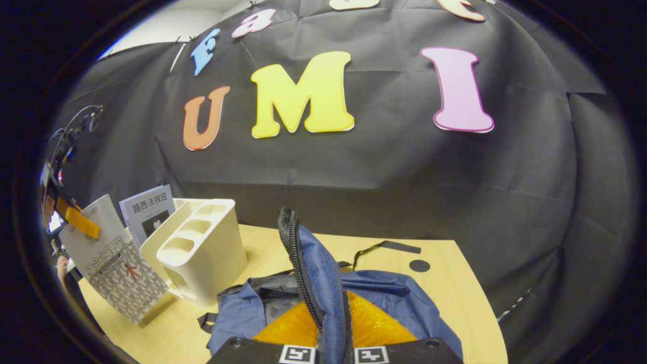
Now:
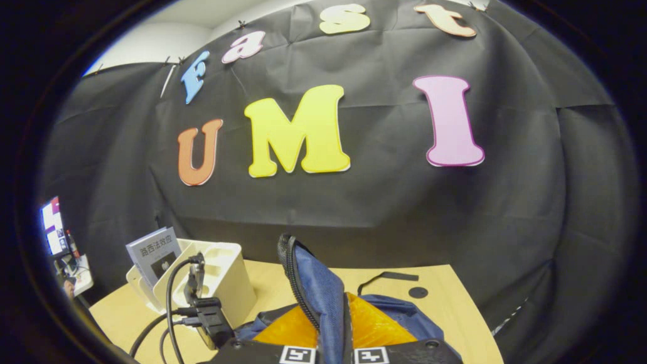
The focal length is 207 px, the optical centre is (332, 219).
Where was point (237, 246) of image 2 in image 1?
[231, 202]
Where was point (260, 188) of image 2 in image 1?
[261, 149]
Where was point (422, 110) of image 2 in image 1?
[430, 76]
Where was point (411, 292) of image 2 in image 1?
[412, 264]
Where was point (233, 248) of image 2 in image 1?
[226, 203]
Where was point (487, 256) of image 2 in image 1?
[494, 233]
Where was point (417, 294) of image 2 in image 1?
[418, 267]
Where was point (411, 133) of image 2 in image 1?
[418, 97]
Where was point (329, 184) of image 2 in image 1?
[332, 144]
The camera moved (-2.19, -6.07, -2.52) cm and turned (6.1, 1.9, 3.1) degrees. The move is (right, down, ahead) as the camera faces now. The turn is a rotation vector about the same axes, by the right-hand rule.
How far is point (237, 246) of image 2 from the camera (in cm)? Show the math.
In image 1: (231, 202)
Lens distortion: too large to triangulate
Depth by eye ≈ 45.8 cm
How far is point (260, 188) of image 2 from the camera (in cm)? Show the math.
In image 1: (261, 149)
Lens distortion: too large to triangulate
Depth by eye ≈ 64.8 cm
